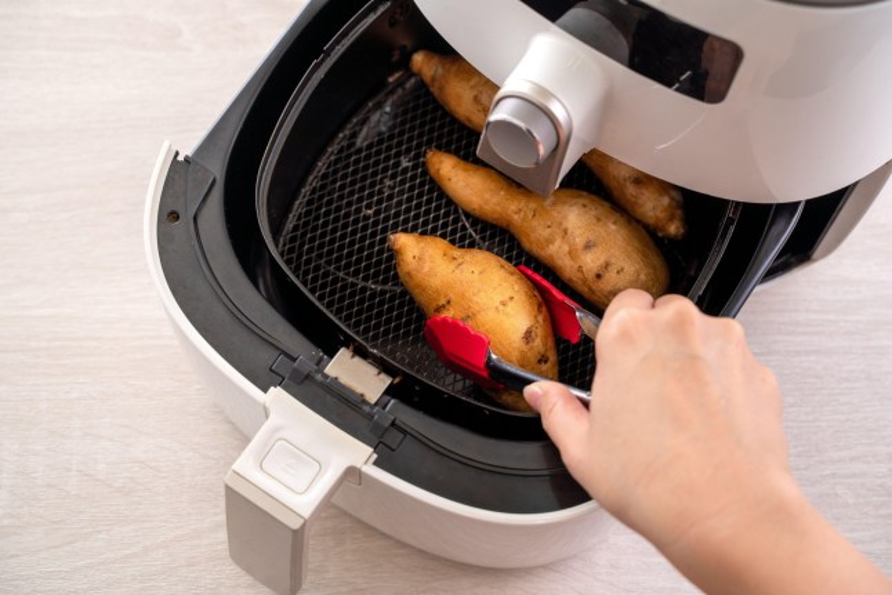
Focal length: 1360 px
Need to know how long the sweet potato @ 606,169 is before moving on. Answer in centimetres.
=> 18.0 centimetres
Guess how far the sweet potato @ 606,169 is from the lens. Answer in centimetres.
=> 77.3 centimetres
